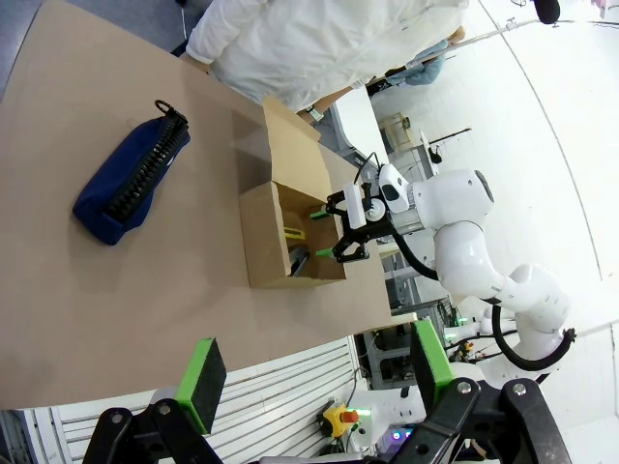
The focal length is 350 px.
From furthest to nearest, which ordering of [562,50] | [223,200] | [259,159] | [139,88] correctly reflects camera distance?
[562,50], [259,159], [223,200], [139,88]

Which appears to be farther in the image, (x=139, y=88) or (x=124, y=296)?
(x=139, y=88)

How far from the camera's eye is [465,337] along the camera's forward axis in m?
2.45

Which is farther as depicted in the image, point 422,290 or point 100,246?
point 422,290

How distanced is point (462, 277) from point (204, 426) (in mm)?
537

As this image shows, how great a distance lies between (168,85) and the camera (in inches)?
22.74

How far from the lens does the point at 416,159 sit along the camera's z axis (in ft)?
13.66

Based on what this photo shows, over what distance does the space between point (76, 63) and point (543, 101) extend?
487.4 cm

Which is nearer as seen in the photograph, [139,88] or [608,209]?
[139,88]

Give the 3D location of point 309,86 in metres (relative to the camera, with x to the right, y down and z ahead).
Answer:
(0.000, -0.382, 0.834)

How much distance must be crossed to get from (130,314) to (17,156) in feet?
0.84

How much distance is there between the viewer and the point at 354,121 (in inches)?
58.94

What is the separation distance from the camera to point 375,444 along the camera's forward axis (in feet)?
3.30

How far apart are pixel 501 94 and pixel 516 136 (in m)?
0.64

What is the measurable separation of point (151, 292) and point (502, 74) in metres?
5.01

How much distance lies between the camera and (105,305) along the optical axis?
1.260 feet

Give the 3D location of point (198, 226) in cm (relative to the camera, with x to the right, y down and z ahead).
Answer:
(-18.6, -1.7, 56.5)

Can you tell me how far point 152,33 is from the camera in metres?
1.65

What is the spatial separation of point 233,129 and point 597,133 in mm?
4591

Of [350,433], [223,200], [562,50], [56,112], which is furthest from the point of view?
[562,50]

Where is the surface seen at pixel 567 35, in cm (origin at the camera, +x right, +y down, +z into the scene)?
(359.6, -282.3, 332.0)

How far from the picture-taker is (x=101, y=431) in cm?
8.1

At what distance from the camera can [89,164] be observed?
1.338 ft
